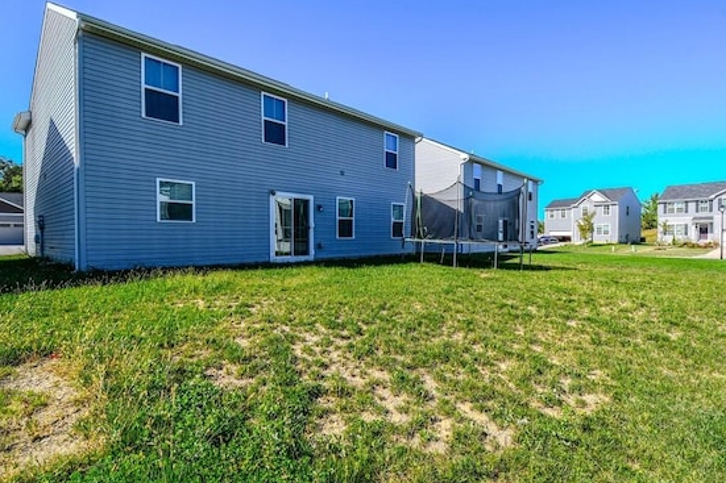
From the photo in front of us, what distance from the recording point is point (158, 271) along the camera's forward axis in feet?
24.8

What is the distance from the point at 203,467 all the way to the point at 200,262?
7.92 metres

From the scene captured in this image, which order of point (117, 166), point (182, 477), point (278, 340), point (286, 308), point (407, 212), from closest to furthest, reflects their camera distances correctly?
point (182, 477) < point (278, 340) < point (286, 308) < point (117, 166) < point (407, 212)

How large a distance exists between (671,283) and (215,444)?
9668 millimetres

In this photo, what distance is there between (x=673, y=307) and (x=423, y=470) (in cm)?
596

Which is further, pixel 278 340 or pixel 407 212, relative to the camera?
pixel 407 212

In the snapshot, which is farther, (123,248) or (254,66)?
(254,66)

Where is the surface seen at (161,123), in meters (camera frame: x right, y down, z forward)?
(-4.62, -2.72, 8.81)

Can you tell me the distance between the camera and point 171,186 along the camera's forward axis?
356 inches

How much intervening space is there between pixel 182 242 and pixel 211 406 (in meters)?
7.25

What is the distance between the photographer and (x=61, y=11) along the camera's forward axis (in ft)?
27.3

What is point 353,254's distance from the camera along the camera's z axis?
13.3 meters

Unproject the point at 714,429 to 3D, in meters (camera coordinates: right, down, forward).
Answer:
(2.67, 1.43, 2.87)

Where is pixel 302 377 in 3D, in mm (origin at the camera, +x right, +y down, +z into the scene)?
(-520, 1171, 3335)

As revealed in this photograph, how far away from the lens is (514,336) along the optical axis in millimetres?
4577

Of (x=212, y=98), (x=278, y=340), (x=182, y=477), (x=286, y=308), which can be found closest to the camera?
(x=182, y=477)

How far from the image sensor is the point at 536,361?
3931mm

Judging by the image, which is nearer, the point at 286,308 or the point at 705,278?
the point at 286,308

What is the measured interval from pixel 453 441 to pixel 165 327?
10.3ft

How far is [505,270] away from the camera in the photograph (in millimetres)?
10169

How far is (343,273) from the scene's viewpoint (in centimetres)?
849

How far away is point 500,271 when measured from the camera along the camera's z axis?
32.0 feet

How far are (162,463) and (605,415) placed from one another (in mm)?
3183
